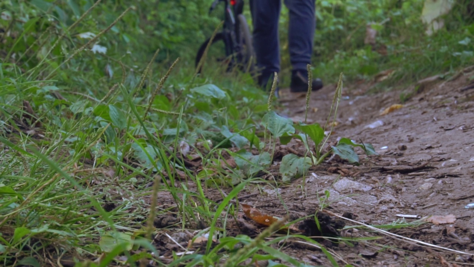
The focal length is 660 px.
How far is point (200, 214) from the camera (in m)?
1.715
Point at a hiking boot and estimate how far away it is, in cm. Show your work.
Position in the image: (303, 82)
Edges: (291, 80), (322, 85)
Size in the image = √((322 − 291)² + (85 − 80)²) = 31 px
Real size ≈ 19.2 cm
Depth = focal length × real size ÷ size in the image = 660 × 19.2 ÷ 31 = 408.8 cm
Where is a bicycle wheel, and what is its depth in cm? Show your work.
Position in the image: (245, 45)
Edges: (240, 13), (250, 72)
Size in the image = √((250 − 240)² + (72 − 13)²) = 60 px
Real size ≈ 43.8 cm
Depth = focal length × real size ÷ size in the image = 660 × 43.8 ÷ 60 = 481.8 cm
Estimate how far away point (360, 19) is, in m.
6.930
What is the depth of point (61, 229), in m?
1.558
